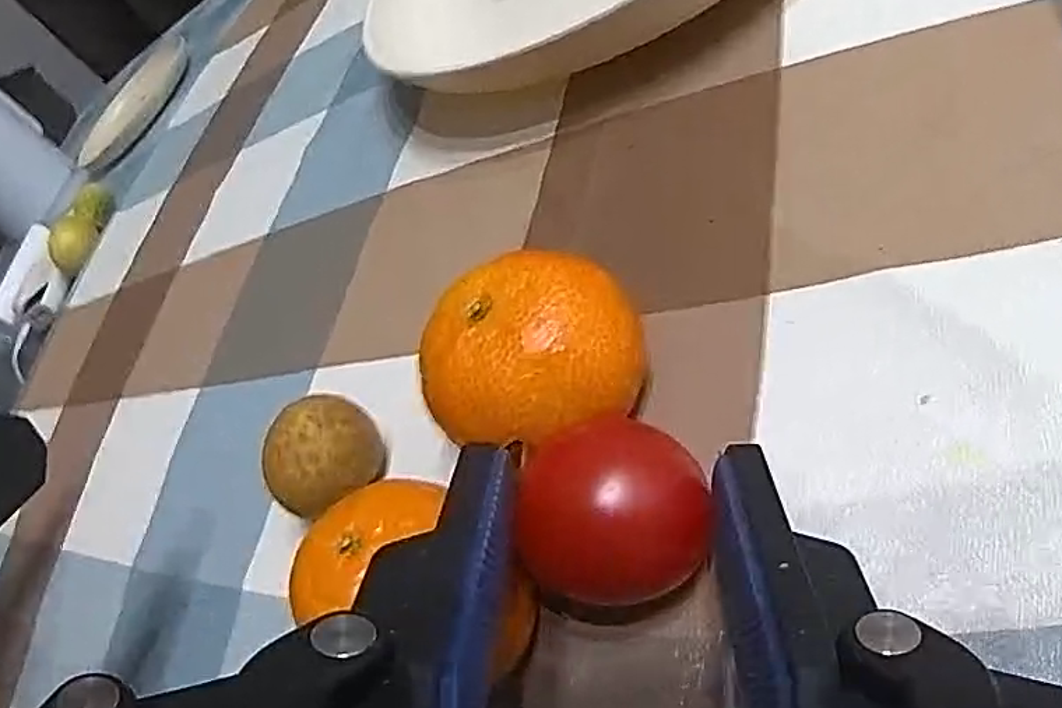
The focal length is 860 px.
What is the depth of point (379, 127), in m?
0.29
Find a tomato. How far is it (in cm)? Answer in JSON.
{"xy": [614, 529], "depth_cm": 11.6}
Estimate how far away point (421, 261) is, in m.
0.23
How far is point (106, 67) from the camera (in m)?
2.65
